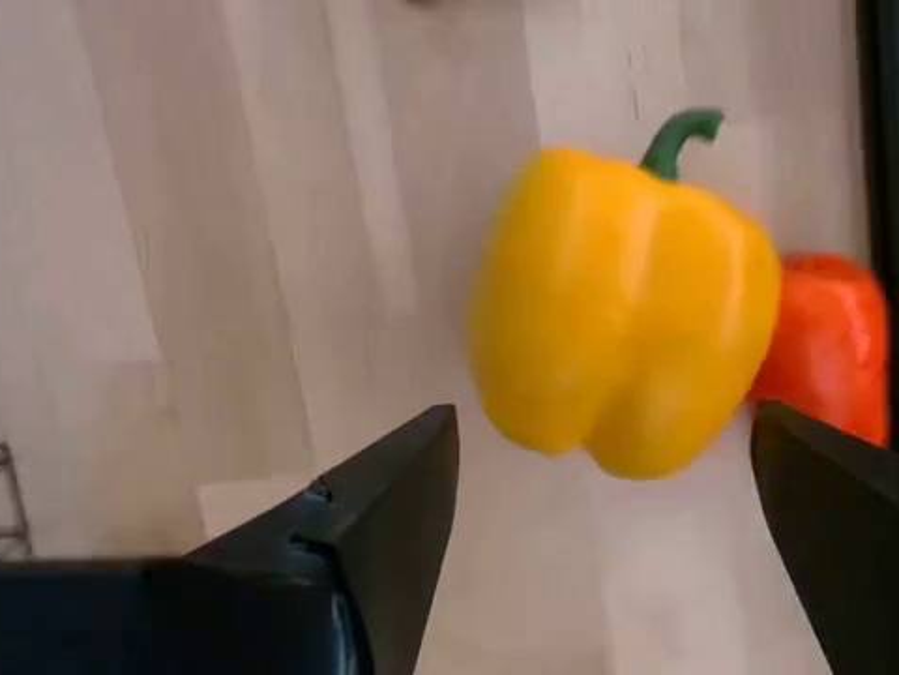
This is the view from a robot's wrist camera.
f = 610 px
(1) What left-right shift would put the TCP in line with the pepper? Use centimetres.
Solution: right by 0.8
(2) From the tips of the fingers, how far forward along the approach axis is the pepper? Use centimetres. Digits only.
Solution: 2.7
